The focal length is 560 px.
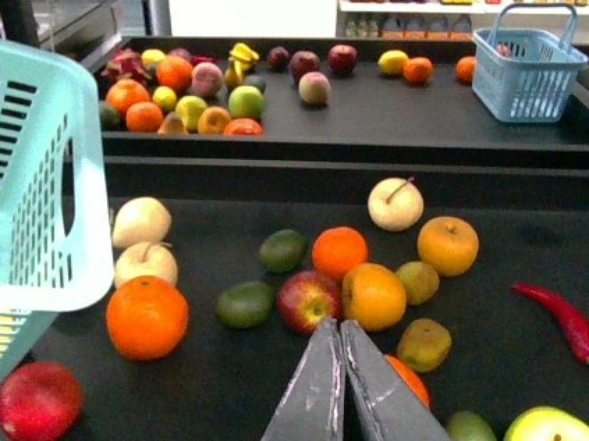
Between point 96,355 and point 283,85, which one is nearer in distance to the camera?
point 96,355

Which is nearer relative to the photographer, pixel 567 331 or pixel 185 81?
pixel 567 331

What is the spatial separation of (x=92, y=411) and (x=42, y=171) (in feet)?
0.87

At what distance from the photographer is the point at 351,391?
8.3cm

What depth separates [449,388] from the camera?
632 millimetres

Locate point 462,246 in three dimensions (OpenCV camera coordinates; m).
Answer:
(0.236, 0.037, 0.780)

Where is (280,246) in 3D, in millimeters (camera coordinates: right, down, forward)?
(-20, 38, 806)

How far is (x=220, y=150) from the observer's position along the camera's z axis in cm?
104.9

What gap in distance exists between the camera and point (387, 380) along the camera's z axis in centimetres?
8.1

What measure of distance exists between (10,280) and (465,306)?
0.56 metres

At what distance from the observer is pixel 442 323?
0.72 meters

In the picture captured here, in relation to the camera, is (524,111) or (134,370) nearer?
(134,370)

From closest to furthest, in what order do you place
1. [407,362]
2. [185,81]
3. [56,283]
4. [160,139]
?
1. [56,283]
2. [407,362]
3. [160,139]
4. [185,81]

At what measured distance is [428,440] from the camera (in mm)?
70

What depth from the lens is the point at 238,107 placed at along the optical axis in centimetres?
125.2

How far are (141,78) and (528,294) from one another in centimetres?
105.5

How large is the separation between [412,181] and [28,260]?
64.0 centimetres

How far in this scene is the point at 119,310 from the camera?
0.64m

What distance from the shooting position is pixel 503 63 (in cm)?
119.3

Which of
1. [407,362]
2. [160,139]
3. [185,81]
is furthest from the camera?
[185,81]

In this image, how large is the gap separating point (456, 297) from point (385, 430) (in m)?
0.73

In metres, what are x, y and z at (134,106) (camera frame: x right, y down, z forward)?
(-0.347, -0.248, 1.195)

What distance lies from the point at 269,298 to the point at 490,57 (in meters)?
0.87
